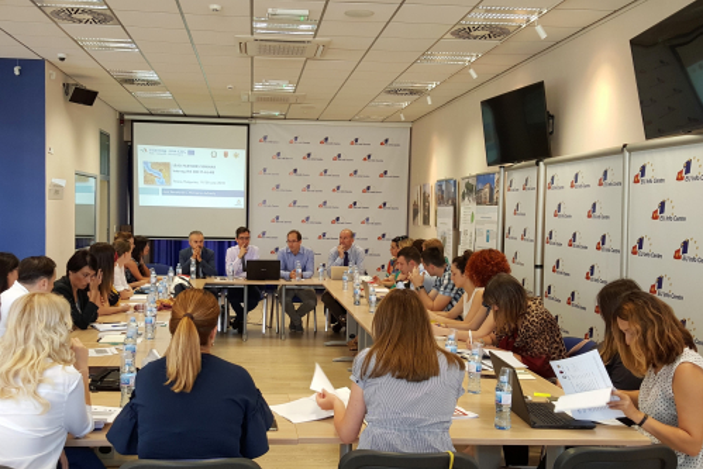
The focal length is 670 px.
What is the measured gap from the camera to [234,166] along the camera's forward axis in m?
12.5

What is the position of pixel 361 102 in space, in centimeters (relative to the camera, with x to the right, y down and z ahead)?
(15, -206, 1054)

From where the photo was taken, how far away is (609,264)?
18.2 ft

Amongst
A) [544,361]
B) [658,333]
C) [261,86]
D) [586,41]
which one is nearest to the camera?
[658,333]

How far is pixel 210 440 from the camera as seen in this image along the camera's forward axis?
6.97ft

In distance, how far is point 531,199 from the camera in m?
7.09

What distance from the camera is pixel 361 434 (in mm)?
2435

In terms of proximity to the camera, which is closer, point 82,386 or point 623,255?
point 82,386

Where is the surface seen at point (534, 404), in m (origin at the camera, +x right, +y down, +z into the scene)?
(0.80, 0.75, 2.96)

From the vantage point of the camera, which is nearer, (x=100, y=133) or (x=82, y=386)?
(x=82, y=386)

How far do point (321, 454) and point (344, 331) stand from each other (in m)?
4.49

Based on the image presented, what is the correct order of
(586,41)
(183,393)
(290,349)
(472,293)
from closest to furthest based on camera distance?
(183,393)
(472,293)
(586,41)
(290,349)

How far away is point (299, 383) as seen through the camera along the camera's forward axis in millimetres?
6179

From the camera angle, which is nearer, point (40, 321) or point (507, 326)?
point (40, 321)

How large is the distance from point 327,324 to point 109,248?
165 inches

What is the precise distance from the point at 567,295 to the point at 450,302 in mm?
1082

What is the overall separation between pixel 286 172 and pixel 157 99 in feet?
10.1

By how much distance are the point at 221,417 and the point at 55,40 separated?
19.5 ft

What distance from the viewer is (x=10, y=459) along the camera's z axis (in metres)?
2.21

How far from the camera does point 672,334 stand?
2.62 m

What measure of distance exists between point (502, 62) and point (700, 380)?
223 inches

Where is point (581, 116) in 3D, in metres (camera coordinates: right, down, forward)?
(2.14, -1.10, 6.40)

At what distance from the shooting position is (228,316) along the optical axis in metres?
9.08
